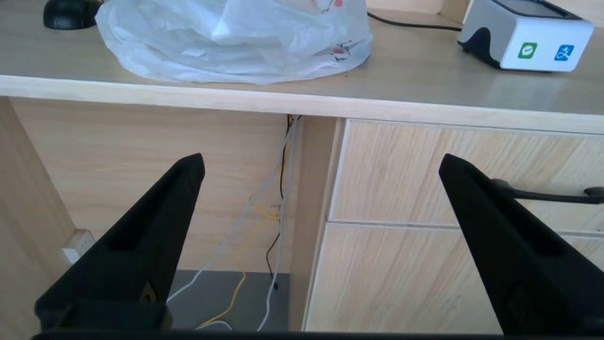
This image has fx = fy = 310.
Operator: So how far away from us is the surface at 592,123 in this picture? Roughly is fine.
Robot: 28 cm
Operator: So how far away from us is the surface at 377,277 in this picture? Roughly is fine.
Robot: 43 cm
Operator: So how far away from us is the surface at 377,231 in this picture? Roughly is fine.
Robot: 38 cm
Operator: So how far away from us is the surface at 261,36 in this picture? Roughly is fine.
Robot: 25 cm
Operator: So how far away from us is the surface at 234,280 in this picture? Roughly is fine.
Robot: 117 cm
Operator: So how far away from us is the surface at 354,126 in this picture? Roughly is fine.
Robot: 29 cm
